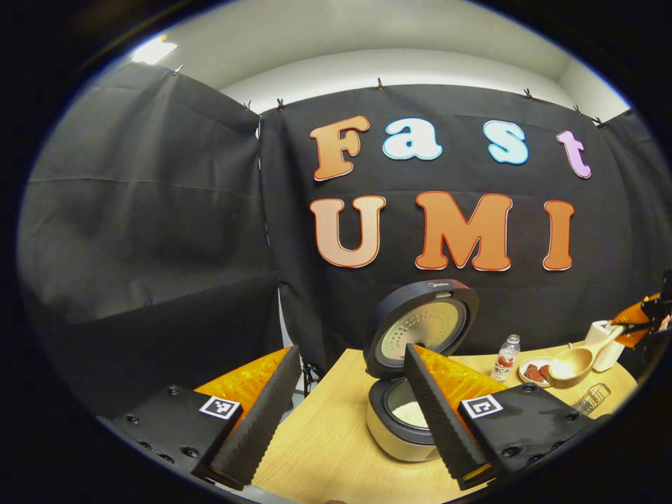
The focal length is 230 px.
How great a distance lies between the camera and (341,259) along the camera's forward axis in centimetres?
87.0

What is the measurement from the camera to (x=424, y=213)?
2.356 ft

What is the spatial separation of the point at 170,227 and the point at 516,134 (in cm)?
127.4

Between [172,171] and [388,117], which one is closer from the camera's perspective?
[172,171]

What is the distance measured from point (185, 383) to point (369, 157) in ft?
3.654

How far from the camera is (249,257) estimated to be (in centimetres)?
84.9

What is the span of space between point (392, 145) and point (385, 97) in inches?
11.67

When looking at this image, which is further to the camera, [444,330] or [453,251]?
[453,251]

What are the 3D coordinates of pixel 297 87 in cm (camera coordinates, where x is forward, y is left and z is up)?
(88.1, 22.5, 100.2)

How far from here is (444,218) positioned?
69.1cm

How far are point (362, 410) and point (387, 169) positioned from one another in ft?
2.915

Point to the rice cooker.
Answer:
[400, 427]

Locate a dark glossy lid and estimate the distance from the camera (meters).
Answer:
(423, 325), 0.362 meters

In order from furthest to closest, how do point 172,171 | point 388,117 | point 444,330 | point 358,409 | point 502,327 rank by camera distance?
point 388,117 → point 502,327 → point 172,171 → point 358,409 → point 444,330

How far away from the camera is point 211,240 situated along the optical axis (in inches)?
26.66

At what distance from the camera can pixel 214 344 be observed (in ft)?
2.020

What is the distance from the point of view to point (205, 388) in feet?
0.262

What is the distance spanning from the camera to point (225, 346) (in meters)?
0.659

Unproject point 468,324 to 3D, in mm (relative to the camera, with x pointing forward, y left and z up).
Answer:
(373, -266, -167)
